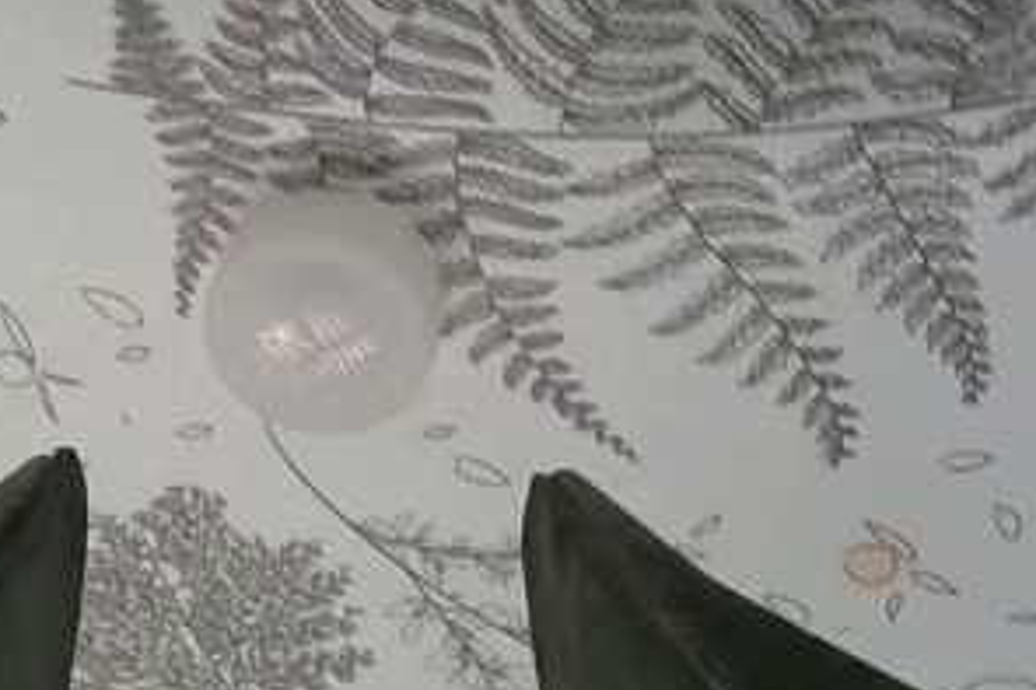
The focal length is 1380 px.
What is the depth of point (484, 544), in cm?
21.2
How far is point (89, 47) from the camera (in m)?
0.184
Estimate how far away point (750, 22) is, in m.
0.168
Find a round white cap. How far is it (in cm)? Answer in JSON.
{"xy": [323, 313], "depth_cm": 19.7}
